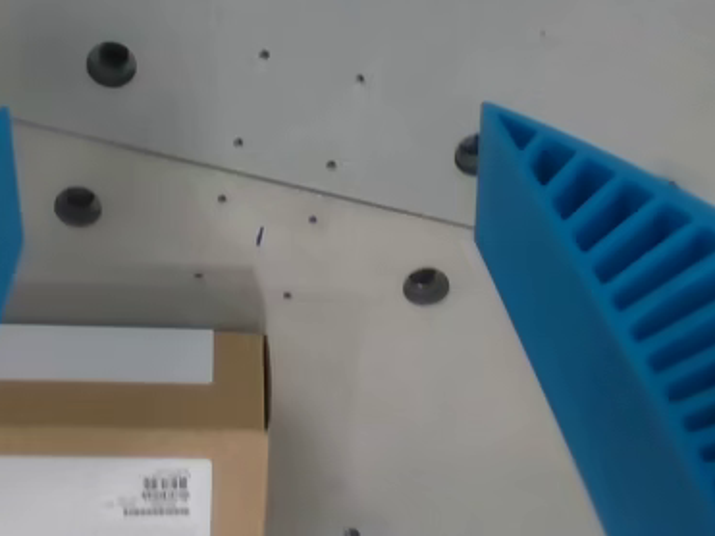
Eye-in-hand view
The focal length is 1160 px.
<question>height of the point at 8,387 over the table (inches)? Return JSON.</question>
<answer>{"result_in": 1.7}</answer>
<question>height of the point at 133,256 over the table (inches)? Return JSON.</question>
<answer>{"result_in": 0.0}</answer>
